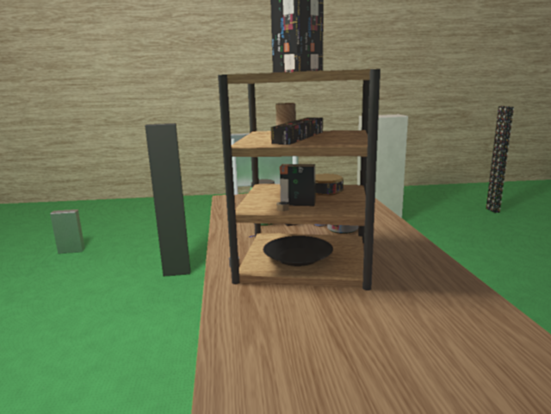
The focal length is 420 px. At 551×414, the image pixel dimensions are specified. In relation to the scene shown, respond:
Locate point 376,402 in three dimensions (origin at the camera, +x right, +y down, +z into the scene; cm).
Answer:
(13.6, 26.2, 56.1)

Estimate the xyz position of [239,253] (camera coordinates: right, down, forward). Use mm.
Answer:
(-90, 117, 1056)

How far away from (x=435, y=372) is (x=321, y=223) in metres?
0.34

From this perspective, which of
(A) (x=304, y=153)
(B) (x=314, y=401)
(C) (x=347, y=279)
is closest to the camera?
(B) (x=314, y=401)

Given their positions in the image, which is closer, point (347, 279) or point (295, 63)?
point (295, 63)

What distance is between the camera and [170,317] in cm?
215.7

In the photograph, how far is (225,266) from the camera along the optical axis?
98.5 centimetres

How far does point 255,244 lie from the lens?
3.480 ft

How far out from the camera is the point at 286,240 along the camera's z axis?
3.394ft

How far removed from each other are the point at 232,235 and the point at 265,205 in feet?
0.34

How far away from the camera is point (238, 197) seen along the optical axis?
155.9 centimetres

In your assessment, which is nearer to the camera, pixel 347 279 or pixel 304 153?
pixel 304 153

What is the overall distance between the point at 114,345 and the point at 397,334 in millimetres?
1621

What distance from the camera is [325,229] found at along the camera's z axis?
3.931 ft

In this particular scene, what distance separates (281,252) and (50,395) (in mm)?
1277

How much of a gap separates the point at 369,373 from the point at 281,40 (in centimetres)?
61.1

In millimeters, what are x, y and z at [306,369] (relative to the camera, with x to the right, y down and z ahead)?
(46, 244, 628)

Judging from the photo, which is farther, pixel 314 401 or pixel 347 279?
pixel 347 279

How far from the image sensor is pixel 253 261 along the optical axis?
3.153 feet

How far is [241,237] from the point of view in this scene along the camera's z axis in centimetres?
115.9

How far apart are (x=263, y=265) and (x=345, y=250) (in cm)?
20.8

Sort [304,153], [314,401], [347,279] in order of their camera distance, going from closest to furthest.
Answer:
[314,401] < [304,153] < [347,279]

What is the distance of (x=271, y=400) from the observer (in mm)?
570
